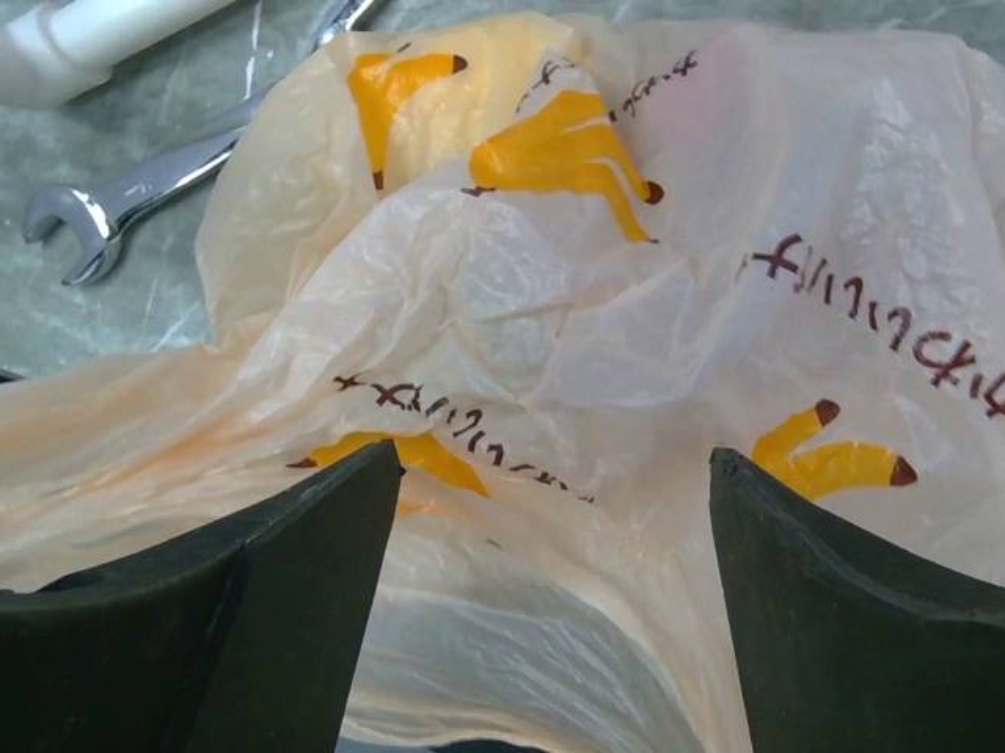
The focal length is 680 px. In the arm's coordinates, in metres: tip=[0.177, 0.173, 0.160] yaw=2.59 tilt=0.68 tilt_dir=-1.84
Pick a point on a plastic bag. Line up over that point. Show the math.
Plastic bag: pixel (597, 247)
Spot straight below the gripper: (555, 450)
Offset right in the image ~ 0.006 m
Offset up in the image ~ 0.045 m
Image right, in the arm's axes = (cos(yaw), sin(yaw)) = (cos(2.59), sin(2.59)) = (-0.852, 0.524)
Image up, in the arm's axes = (-sin(yaw), cos(yaw)) = (-0.524, -0.852)
Move = offset right * image right + offset up * image up = 0.006 * (-0.852, 0.524) + 0.045 * (-0.524, -0.852) = (-0.029, -0.035) m
Target = tip + move = (0.177, 0.173) + (-0.029, -0.035) = (0.148, 0.138) m
Distance to move = sqrt((-0.029)**2 + (-0.035)**2) = 0.045 m
Already lined up (within 0.02 m)? 0.045 >= 0.02, so no
